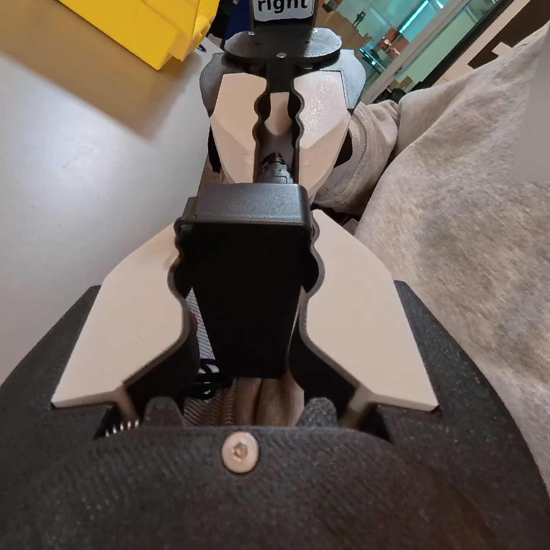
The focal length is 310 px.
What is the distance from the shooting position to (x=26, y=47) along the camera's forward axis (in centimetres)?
20.1

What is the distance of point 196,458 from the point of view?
0.170 feet

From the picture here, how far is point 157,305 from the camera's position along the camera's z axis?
0.269 ft

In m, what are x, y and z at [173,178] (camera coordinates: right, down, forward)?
(-0.085, -0.080, 0.235)

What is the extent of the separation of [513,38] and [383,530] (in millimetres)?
867

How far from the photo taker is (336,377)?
7.1cm

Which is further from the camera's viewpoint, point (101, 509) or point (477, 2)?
point (477, 2)

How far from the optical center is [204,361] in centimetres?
16.9

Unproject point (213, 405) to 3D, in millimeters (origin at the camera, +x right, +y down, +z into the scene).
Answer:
(-34, 66, 165)

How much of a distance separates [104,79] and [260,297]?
0.27 meters

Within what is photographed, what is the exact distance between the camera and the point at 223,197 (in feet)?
0.34

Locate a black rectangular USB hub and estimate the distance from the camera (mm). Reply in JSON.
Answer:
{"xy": [244, 282], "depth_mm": 114}

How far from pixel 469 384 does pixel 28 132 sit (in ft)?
0.80

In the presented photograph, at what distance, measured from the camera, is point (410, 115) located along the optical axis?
13.27 inches

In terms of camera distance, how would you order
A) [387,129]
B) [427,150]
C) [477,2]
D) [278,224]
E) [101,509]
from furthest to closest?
[477,2] → [387,129] → [427,150] → [278,224] → [101,509]

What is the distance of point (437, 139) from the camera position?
282mm

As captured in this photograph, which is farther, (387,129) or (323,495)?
(387,129)

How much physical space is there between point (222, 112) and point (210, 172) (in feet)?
0.49
